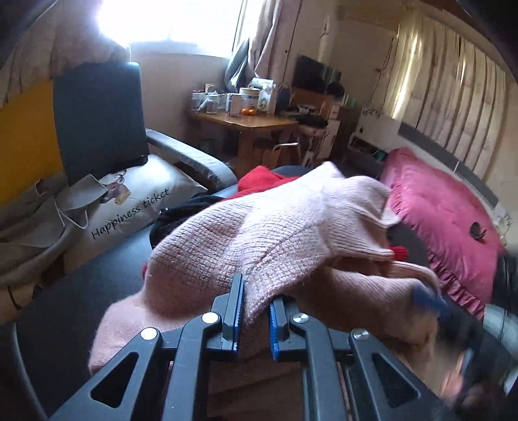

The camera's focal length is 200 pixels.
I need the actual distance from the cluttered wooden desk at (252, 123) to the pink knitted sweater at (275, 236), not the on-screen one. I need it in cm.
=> 102.1 centimeters
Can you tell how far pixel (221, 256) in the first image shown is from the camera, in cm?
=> 13.7 centimeters
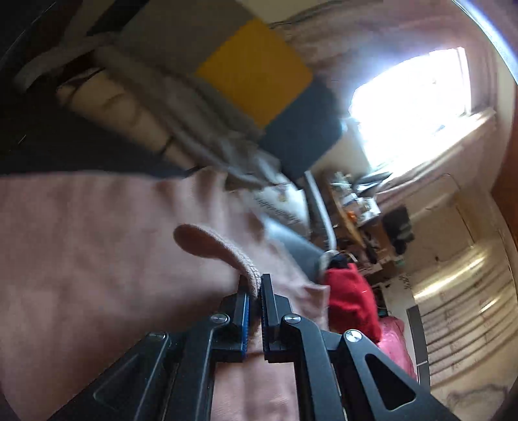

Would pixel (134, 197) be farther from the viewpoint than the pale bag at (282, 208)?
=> nope
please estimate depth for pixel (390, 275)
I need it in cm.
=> 256.3 centimeters
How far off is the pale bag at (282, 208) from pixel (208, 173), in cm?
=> 49.2 centimeters
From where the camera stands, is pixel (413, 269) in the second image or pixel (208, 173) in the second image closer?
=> pixel (208, 173) in the second image
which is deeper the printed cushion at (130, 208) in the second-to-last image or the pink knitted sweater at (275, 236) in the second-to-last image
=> the printed cushion
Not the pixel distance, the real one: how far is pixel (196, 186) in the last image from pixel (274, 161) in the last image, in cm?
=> 56.1 centimeters
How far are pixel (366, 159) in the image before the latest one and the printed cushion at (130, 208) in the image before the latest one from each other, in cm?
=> 256.9 centimeters
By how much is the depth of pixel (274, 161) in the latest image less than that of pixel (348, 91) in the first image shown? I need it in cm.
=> 133.9 centimeters
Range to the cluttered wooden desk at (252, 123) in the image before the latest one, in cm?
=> 99.0 centimeters
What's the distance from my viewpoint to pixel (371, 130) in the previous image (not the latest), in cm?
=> 223.9 centimeters
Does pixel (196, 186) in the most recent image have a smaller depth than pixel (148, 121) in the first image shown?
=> yep
